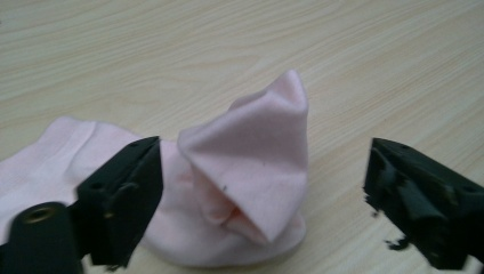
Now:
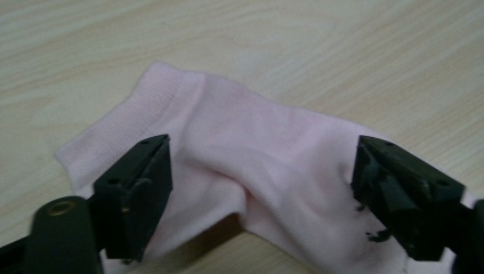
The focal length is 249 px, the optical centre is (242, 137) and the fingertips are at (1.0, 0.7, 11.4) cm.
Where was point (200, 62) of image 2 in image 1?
[100, 115]
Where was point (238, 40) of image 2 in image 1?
[130, 99]
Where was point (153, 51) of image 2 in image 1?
[67, 109]
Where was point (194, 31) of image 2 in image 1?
[100, 94]
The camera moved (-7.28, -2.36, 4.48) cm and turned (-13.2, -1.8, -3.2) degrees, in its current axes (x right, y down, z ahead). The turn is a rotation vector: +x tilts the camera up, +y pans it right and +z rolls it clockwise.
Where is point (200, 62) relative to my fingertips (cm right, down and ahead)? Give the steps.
In image 1: (100, 115)
Lens distortion: small
With the camera's turn undone = (100, 115) rotated by (13.2, 1.8, 3.2) degrees = (106, 48)
Shift in x = 106 - 200 = -94 px
Pixels from centre = 106 - 242 = -136 px
Depth = (focal length × move right - pixels from centre × move ahead) / shift = (249 × (-7.28) - (-136) × 4.48) / (-94) = (-1812.72 - (-609.28)) / (-94) = -1203.44 / (-94) = 12.8 cm
Right of the camera = (x - centre x) × depth / focal length = (200 - 242) × 12.8 / 249 = -2.2 cm
Down from the camera = (y - centre y) × depth / focal length = (62 - 137) × 12.8 / 249 = -3.9 cm
From the fingertips = (right, down, depth) - fingertips = (-2.2, -3.9, 12.8) - (1.0, 0.7, 11.4) = (-3.2, -4.6, 1.4) cm
If I closed now, would that point be between the fingertips? no
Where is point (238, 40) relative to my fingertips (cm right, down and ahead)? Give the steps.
In image 1: (130, 99)
Lens distortion: small
With the camera's turn undone = (130, 99) rotated by (13.2, 1.8, 3.2) degrees = (136, 32)
Shift in x = 136 - 238 = -102 px
Pixels from centre = 136 - 242 = -106 px
Depth = (focal length × move right - pixels from centre × move ahead) / shift = (249 × (-7.28) - (-106) × 4.48) / (-102) = (-1812.72 - (-474.88)) / (-102) = -1337.84 / (-102) = 13.1 cm
Right of the camera = (x - centre x) × depth / focal length = (238 - 242) × 13.1 / 249 = -0.2 cm
Down from the camera = (y - centre y) × depth / focal length = (40 - 137) × 13.1 / 249 = -5.1 cm
From the fingertips = (right, down, depth) - fingertips = (-0.2, -5.1, 13.1) - (1.0, 0.7, 11.4) = (-1.2, -5.8, 1.7) cm
If I closed now, would that point be between the fingertips? no
